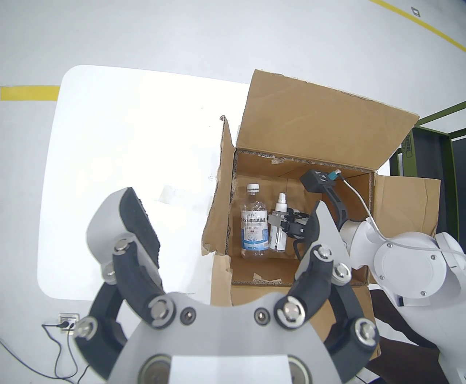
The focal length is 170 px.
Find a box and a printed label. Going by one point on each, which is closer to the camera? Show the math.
Box: at (296, 126), depth ≈ 27.9 cm
Printed label: at (255, 231), depth ≈ 38.5 cm
Compare the depths: 27.9 < 38.5
Closer to the camera: box
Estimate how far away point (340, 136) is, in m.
0.29
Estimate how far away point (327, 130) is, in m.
0.28
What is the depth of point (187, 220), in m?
0.44
